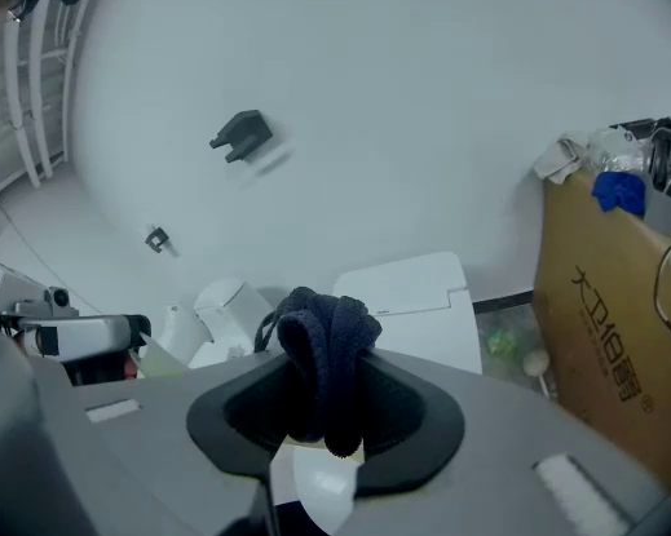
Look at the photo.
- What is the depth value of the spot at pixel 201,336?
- about 149.5 centimetres
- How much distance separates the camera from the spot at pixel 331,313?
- about 10.3 centimetres
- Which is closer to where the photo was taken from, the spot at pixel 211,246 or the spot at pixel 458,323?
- the spot at pixel 458,323
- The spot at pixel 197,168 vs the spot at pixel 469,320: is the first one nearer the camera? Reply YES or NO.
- NO
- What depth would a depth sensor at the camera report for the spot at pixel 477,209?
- about 52.4 centimetres
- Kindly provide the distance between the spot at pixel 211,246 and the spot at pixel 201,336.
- about 101.4 centimetres
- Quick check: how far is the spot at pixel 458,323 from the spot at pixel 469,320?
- about 2.6 centimetres
